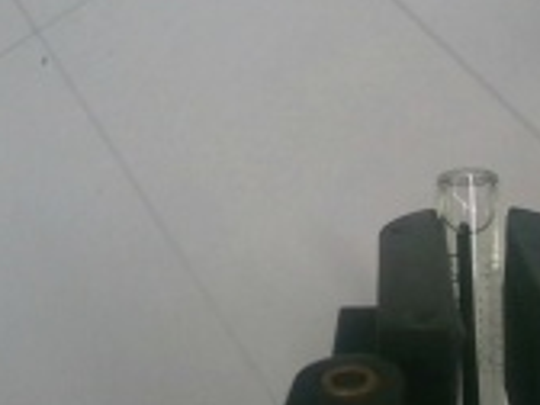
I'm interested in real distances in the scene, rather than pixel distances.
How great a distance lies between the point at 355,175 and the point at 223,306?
0.158 ft

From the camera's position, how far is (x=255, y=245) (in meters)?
0.185

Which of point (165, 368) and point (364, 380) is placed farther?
point (165, 368)

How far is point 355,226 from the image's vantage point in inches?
7.02

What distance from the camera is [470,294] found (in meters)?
0.090

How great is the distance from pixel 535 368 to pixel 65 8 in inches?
8.34

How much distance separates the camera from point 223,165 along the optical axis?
20.0 cm

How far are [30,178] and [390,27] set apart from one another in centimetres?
11.3

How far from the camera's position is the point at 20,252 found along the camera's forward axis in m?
0.208

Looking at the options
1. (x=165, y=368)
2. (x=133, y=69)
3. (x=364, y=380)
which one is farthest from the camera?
(x=133, y=69)

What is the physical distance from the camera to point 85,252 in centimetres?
20.1

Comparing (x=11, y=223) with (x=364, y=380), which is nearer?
(x=364, y=380)

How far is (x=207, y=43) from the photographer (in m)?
0.223

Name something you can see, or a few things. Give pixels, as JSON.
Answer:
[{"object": "clear tube", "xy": [467, 200]}]

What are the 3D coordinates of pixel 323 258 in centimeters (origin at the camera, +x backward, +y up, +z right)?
(-17.7, -1.4, 1.4)

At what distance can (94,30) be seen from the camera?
0.240m

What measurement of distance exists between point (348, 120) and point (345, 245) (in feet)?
0.123

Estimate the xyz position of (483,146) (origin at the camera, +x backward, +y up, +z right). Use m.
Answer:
(-0.177, 0.015, 0.056)
